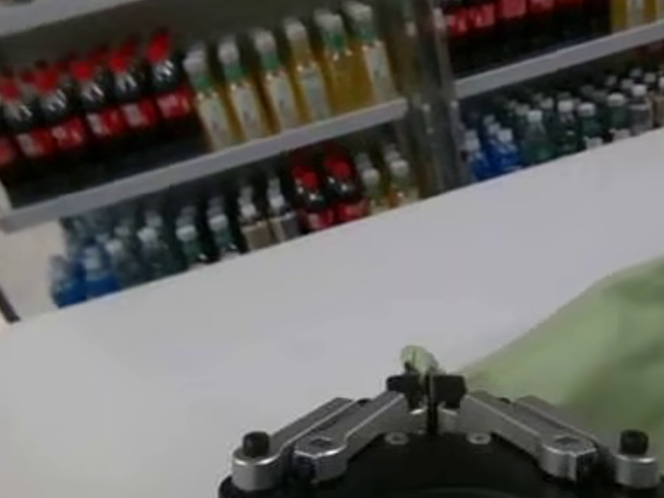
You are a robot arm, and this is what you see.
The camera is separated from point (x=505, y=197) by 1.8 feet.
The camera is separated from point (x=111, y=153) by 4.0 feet.
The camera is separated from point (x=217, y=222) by 4.3 feet.
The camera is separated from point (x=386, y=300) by 1.5 feet.
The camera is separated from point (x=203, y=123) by 4.0 feet.
